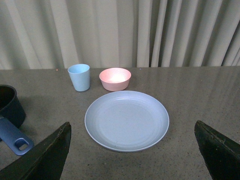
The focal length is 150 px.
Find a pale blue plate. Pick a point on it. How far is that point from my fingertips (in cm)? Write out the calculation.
Where the fingertips would meet: at (132, 125), depth ≈ 10.0 cm
Pale blue plate: at (126, 120), depth ≈ 41.9 cm
Forward = object depth − fingertip depth = 41.9 − 10.0 = 31.9 cm
Right of the fingertips ≈ 1.1 cm
Down from the fingertips ≈ 5.7 cm
Distance = √(forward² + right² + down²) = √(31.9² + 1.1² + 5.7²) = 32.4 cm
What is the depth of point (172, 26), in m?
0.603
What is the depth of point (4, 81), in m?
0.630
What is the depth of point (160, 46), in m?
0.667
